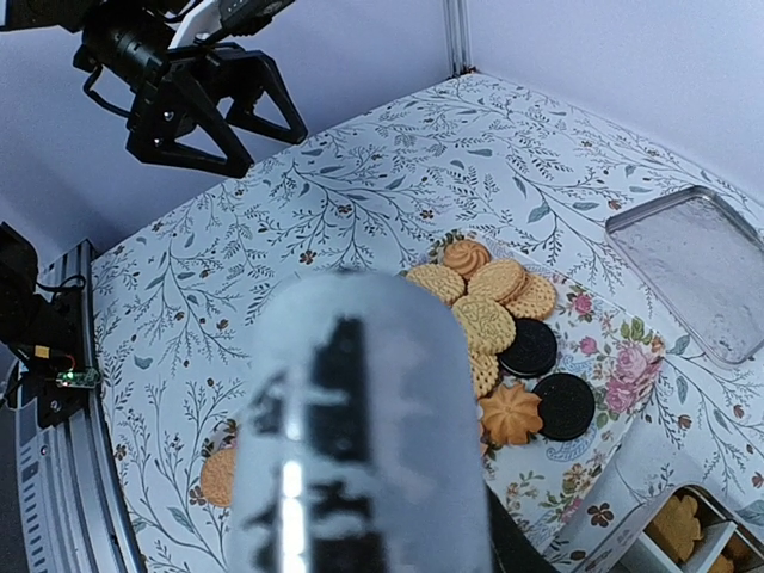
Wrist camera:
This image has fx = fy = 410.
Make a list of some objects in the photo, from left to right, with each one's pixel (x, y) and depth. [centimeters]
1. round beige cookie: [217, 472], 23.2 cm
2. round beige cookie: [441, 281], 31.9 cm
3. swirl butter cookie: [466, 257], 33.3 cm
4. round beige cookie: [485, 368], 26.2 cm
5. round beige cookie: [488, 327], 26.9 cm
6. round beige cookie: [497, 279], 30.3 cm
7. swirl butter cookie: [510, 414], 23.5 cm
8. black round cookie: [533, 353], 26.6 cm
9. round beige cookie: [537, 301], 29.6 cm
10. floral tray: [541, 484], 21.8 cm
11. black round cookie: [567, 406], 23.6 cm
12. swirl butter cookie: [676, 529], 14.9 cm
13. metal tray: [701, 258], 30.7 cm

